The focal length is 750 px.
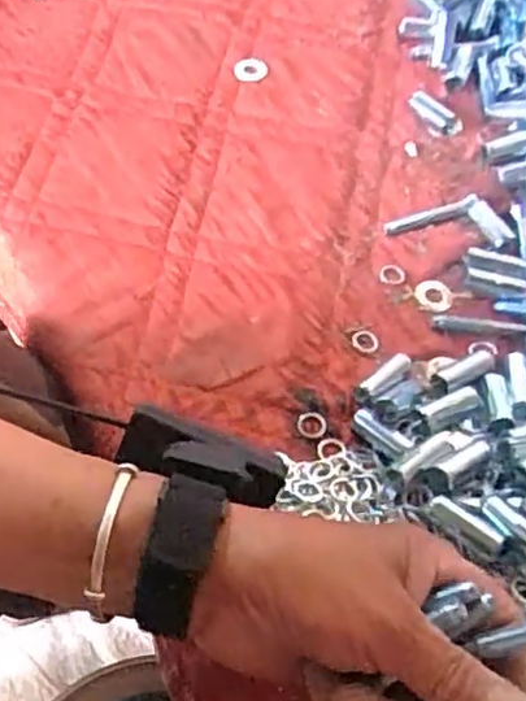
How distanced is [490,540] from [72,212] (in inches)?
11.44

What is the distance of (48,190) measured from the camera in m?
0.454

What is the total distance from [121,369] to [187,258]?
0.083 metres

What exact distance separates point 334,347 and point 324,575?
18.0cm

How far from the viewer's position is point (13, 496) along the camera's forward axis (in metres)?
0.276

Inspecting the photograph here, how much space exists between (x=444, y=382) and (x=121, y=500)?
199 mm

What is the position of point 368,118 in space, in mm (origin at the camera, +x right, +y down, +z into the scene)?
(63, -150, 523)

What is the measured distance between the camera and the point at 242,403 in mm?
400

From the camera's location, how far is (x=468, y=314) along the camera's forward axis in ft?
1.473

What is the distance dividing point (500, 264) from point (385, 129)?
0.127 m

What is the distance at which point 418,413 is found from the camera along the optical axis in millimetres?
397

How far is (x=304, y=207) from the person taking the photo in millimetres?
475

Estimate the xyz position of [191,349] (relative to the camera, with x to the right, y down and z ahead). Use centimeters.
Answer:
(-4.1, 0.1, 40.9)

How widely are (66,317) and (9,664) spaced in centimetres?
50.5

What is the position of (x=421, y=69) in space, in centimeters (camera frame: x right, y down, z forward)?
(10.0, -18.7, 54.6)

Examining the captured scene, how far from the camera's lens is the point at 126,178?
465 millimetres

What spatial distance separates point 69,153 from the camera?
1.545ft

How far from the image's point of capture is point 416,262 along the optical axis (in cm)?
46.6
